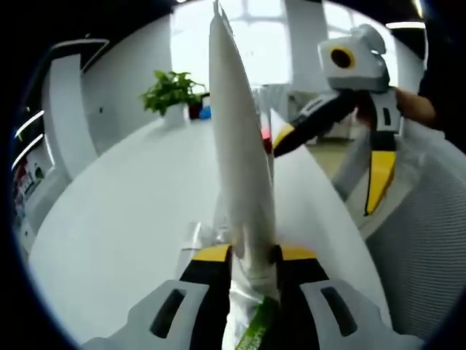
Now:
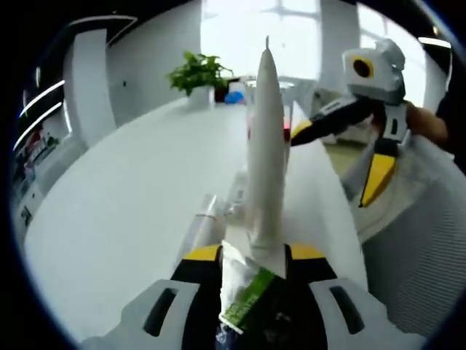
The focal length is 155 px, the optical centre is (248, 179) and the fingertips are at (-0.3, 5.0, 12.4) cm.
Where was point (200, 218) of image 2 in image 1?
[186, 252]
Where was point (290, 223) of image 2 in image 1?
[286, 239]
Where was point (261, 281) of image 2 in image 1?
[267, 310]
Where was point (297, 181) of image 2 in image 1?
[287, 194]
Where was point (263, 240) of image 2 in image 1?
[259, 271]
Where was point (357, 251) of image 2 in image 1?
[365, 256]
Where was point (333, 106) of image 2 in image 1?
[315, 105]
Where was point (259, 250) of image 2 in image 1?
[258, 280]
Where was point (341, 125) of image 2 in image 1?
[326, 124]
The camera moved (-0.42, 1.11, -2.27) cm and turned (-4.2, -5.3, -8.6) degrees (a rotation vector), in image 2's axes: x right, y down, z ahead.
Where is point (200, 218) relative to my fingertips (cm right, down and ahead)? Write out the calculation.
In image 1: (186, 252)
Lens distortion: too large to triangulate
Depth ≈ 18.8 cm
Right of the camera ≈ -6.1 cm
Down from the camera ≈ 5.0 cm
From the fingertips = (right, down, depth) - fingertips = (-6.1, 5.0, 18.8) - (-0.3, 5.0, 12.4) = (-5.8, 0.0, 6.4) cm
Between the fingers? no
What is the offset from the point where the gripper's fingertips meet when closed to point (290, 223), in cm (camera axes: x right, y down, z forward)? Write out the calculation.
In image 1: (286, 239)
Lens distortion: too large to triangulate
Depth ≈ 19.9 cm
Right of the camera ≈ 5.7 cm
Down from the camera ≈ 5.9 cm
From the fingertips = (right, down, depth) - fingertips = (5.7, 5.9, 19.9) - (-0.3, 5.0, 12.4) = (6.0, 0.9, 7.5) cm
Between the fingers? no
